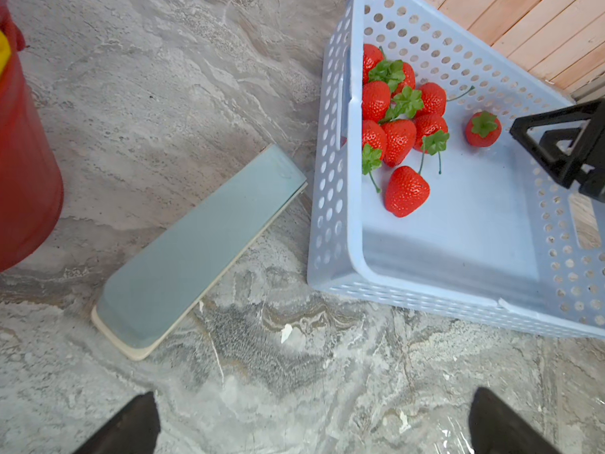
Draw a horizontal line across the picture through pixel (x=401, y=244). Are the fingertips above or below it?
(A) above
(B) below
B

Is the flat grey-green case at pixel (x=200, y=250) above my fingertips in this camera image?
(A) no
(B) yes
B

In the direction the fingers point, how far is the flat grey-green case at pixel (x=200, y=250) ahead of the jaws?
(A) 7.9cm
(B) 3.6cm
A

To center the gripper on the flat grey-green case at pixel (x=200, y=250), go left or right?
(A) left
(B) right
A

